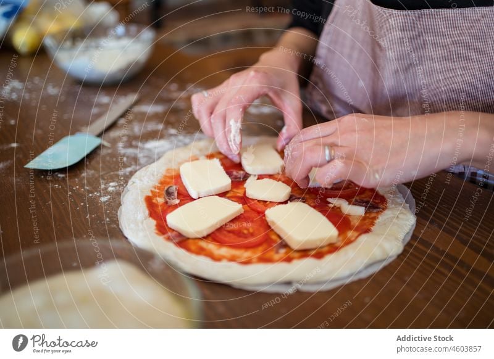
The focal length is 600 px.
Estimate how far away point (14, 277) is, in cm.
56.7
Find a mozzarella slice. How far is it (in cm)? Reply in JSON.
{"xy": [203, 216], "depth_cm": 60.3}
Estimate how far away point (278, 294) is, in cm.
54.3
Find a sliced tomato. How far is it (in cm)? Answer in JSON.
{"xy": [243, 231], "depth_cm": 60.6}
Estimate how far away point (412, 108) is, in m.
0.723
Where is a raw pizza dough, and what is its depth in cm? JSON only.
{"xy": [259, 273], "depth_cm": 55.5}
